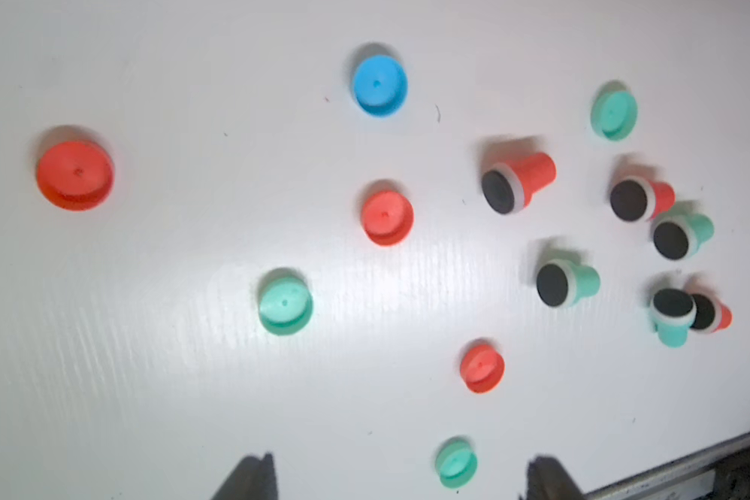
Suppose a bug flipped the camera feed horizontally. Would the red round cap at (75,166) then show up to the right or left of the blue cap at (381,81)?
right

Taking image rows numbered from the top, is the row of the red round cap at (75,166) minus the row of the blue cap at (381,81) negative or positive?
positive

Would a block dropped immediately to the image-left of the red round cap at (75,166) crowd the space between the red round cap at (75,166) and the blue cap at (381,81)?
no

